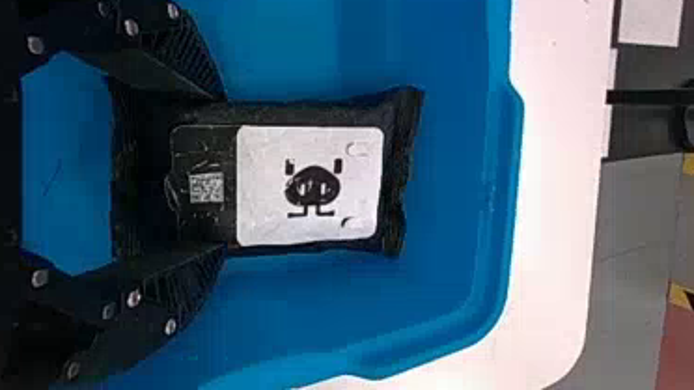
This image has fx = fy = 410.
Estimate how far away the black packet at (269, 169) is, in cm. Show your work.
Physical size ~ 13.2 cm
Endpoints: (115, 167), (409, 172)
Apparent size = sqrt((409 - 115)**2 + (172 - 167)**2) = 294 px
Distance from the camera = focal length * physical size / apparent size = 410 * 13.2 / 294 = 18.4 cm
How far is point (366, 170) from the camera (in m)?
0.191
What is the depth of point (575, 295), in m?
0.347
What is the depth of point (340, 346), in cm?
16.9
